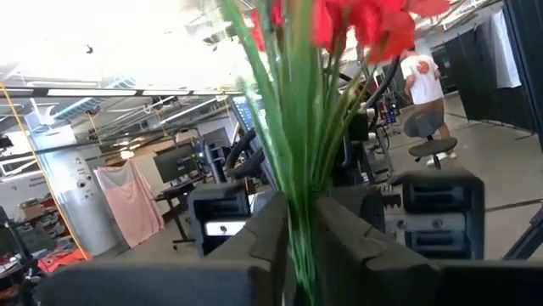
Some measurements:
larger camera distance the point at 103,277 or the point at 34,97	The point at 34,97.
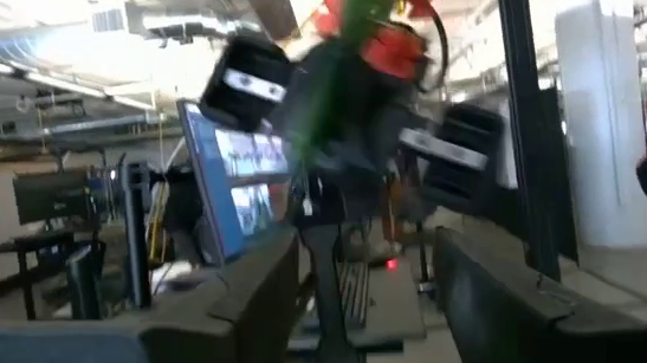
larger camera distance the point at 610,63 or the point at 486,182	The point at 610,63.
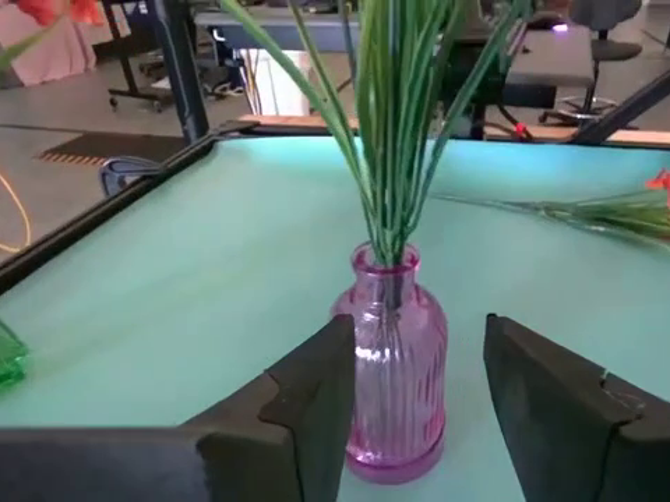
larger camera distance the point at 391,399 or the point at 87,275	The point at 87,275.
